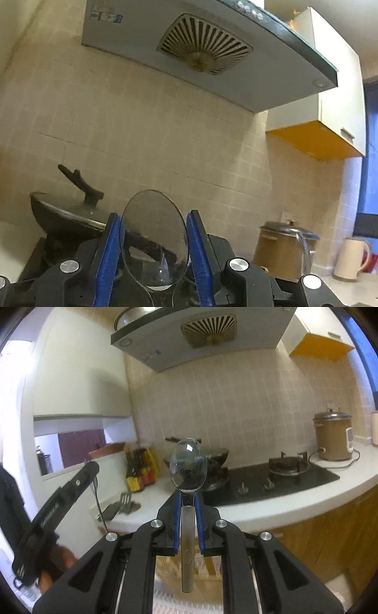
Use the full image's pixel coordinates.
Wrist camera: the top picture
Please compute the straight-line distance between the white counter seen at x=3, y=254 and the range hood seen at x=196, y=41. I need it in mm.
about 867 mm
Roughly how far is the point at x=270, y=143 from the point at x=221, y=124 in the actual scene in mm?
about 326 mm
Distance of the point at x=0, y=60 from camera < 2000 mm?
yes
